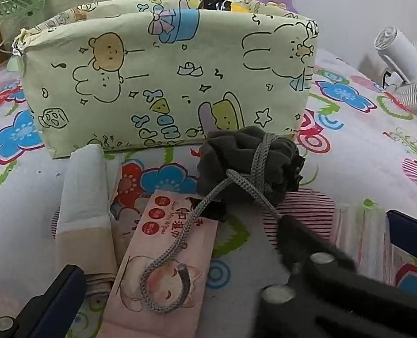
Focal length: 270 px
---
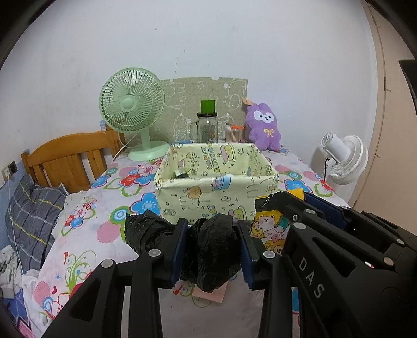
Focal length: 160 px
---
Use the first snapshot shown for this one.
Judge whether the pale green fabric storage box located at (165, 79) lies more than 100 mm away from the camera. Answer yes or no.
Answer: Yes
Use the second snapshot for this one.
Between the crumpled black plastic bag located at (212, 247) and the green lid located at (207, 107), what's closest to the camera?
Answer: The crumpled black plastic bag
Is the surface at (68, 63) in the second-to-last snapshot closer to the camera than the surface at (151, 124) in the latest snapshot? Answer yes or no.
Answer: Yes
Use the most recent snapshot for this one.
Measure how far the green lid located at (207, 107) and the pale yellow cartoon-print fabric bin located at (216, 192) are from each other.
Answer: ~383 mm
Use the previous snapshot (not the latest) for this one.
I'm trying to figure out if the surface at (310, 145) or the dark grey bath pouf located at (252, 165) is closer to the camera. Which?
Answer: The dark grey bath pouf located at (252, 165)
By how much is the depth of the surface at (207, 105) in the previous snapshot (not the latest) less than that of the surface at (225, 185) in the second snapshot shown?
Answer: 56 mm
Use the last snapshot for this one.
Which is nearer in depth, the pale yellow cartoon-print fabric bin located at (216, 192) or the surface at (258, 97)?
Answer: The pale yellow cartoon-print fabric bin located at (216, 192)
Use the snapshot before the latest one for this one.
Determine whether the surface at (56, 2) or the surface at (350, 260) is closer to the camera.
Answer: The surface at (350, 260)
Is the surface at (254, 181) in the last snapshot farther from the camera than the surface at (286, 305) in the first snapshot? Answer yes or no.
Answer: Yes
